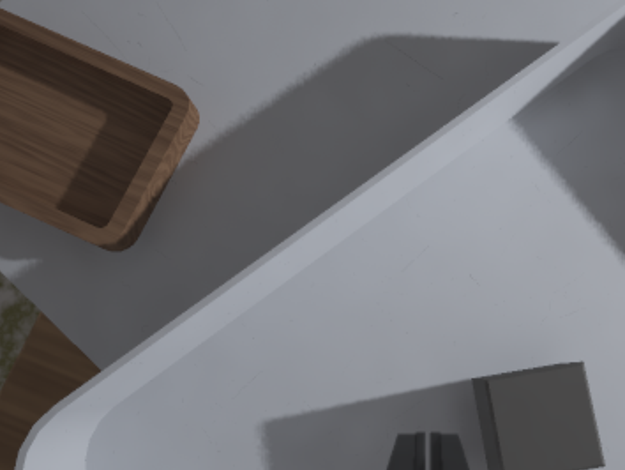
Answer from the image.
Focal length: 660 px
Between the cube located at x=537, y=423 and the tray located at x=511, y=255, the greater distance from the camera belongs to the tray.
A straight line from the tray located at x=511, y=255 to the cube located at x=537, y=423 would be 2.8 in long.
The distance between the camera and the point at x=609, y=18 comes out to 9.0 in.
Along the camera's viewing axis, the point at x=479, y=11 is 11.0 in out.
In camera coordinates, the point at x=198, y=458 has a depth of 9.8 in.
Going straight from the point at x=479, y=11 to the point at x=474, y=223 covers 3.7 in.
